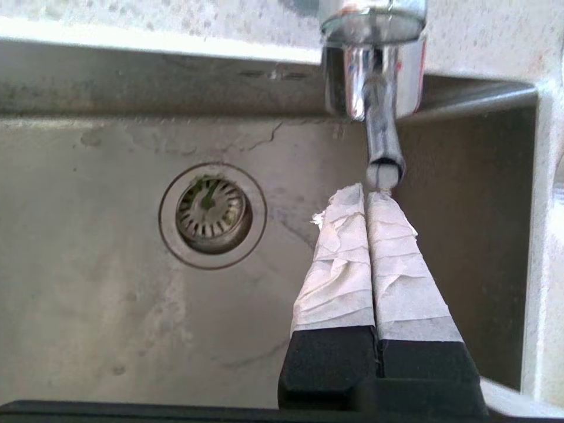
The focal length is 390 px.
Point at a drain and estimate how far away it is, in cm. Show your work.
Position in the image: (212, 212)
Opposite edges: (159, 216), (265, 216)
Size in pixels = 265 - 159 = 106 px
Real size: about 11.7 cm
Depth = focal length * real size / size in pixels = 390 * 11.7 / 106 = 43.0 cm
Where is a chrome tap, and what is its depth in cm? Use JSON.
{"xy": [371, 28], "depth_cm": 15.1}
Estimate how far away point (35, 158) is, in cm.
33.6
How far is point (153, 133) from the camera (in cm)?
38.5
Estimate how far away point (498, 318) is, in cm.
41.1
